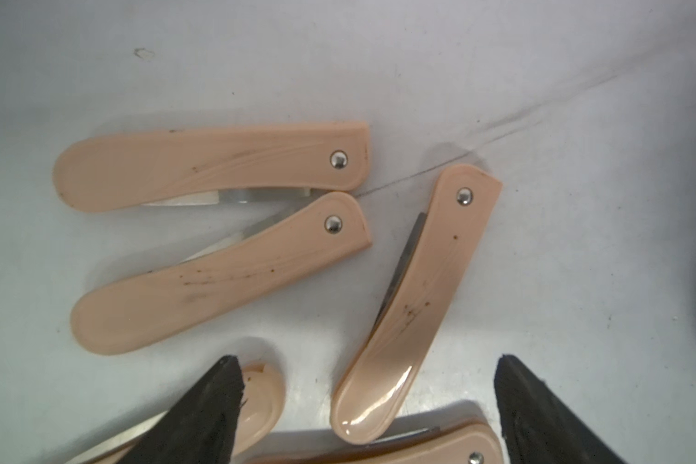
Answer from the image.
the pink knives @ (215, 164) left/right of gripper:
Left.
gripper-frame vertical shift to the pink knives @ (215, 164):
2.0 in up.
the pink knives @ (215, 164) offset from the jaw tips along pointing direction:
1.1 in.
